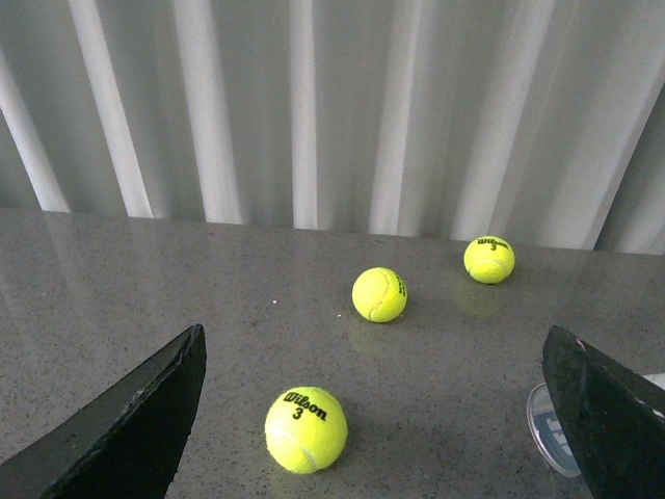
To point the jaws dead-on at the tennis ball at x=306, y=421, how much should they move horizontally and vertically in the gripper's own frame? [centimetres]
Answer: 2.9 to the left and 20.8 down
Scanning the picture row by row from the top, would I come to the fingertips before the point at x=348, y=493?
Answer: yes
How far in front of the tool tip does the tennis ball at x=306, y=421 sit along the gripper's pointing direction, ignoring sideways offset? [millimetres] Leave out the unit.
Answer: 141
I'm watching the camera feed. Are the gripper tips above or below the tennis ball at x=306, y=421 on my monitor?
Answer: above
